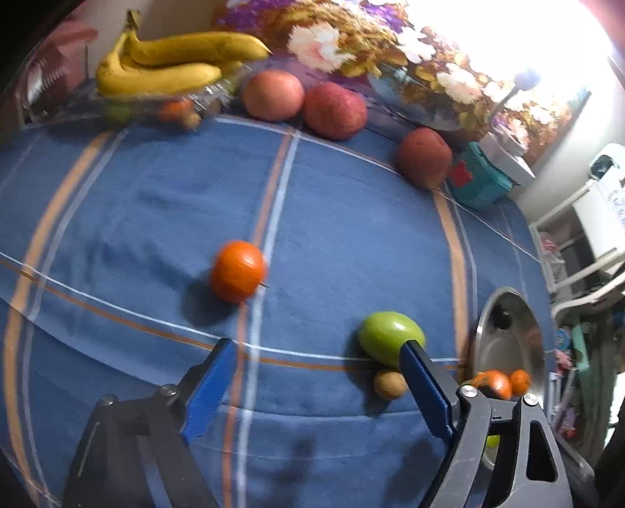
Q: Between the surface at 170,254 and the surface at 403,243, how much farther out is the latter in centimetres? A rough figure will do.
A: 8 centimeters
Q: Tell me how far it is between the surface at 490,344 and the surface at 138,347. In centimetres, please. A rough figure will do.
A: 35 centimeters
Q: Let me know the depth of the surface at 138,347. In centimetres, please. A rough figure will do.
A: 12 centimeters
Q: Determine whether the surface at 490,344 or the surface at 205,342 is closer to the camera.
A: the surface at 205,342
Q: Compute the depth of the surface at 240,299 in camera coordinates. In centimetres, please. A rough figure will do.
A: 14 centimeters
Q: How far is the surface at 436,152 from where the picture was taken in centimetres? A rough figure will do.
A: 23 centimeters
